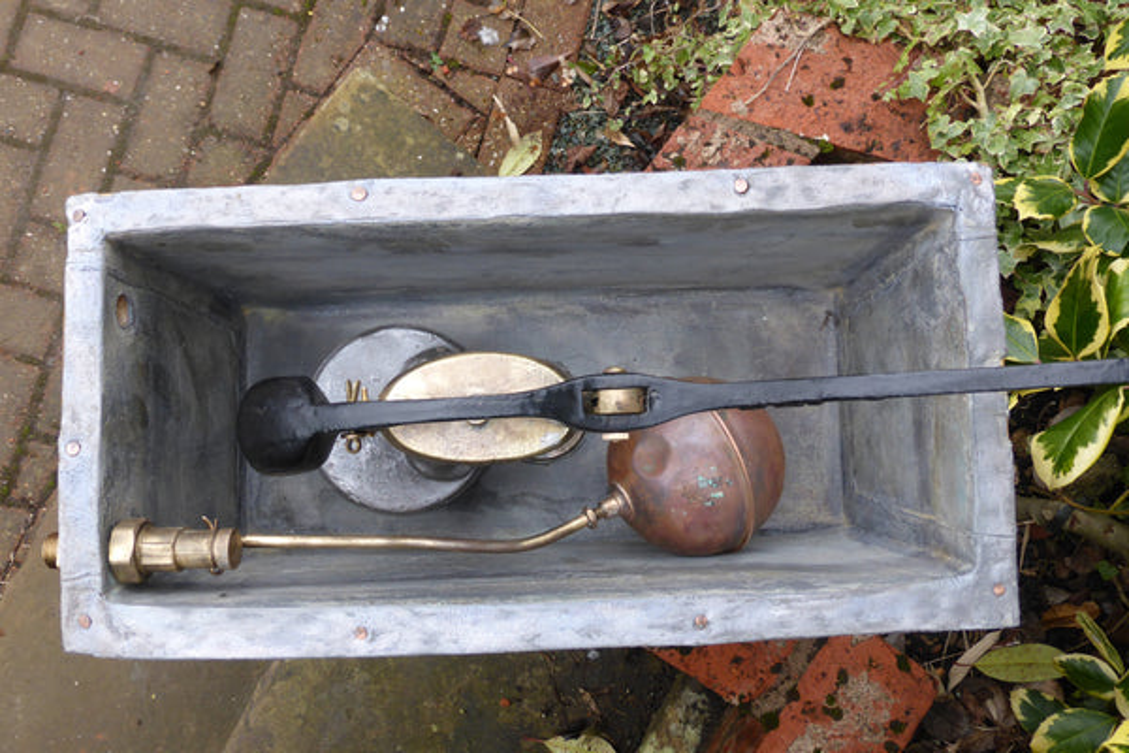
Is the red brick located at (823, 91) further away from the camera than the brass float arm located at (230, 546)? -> yes
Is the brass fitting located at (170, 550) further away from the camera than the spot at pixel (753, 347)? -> no
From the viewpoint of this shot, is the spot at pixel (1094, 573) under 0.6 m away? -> no
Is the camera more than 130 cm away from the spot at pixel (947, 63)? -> no
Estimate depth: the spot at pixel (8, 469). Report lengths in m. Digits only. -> 1.18
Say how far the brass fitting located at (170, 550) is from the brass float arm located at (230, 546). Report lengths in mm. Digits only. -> 39
